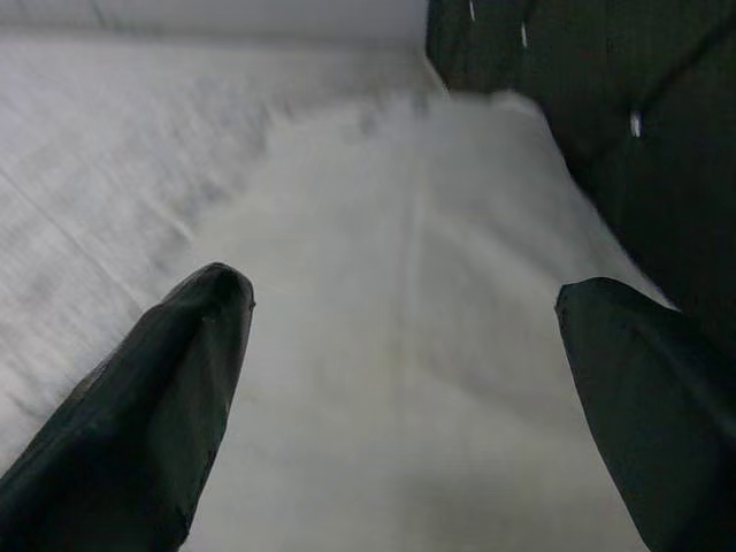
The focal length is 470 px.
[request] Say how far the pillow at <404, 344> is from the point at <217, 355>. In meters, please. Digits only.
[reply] 0.131
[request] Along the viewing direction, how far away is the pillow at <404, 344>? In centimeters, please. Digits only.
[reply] 20.3
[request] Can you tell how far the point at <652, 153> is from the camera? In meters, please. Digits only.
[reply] 0.358
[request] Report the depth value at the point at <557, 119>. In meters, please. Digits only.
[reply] 0.505
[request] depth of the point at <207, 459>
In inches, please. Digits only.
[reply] 3.1
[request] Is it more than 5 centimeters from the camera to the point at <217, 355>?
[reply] Yes
